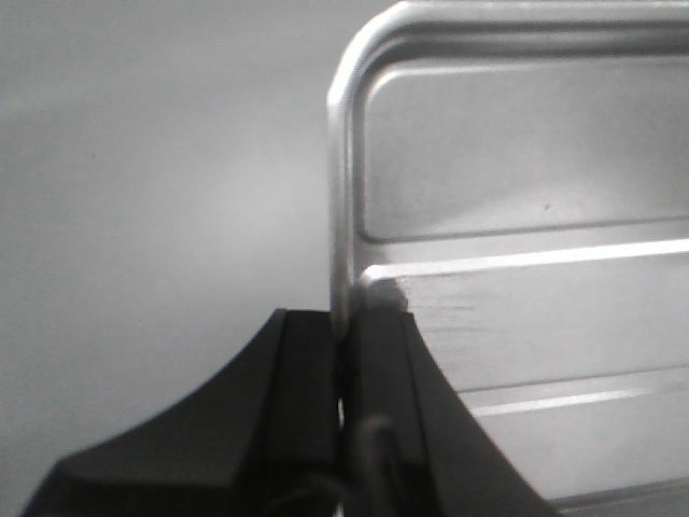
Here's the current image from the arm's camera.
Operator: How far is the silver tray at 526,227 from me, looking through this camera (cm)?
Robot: Approximately 14.7 cm
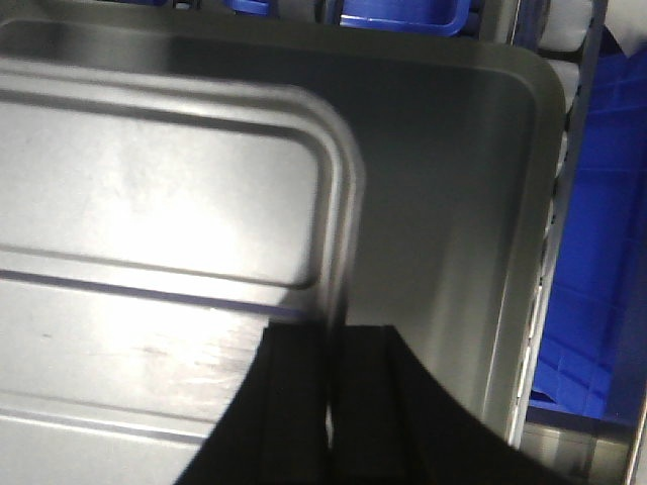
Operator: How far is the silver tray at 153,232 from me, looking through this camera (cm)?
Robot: Approximately 13.2 cm
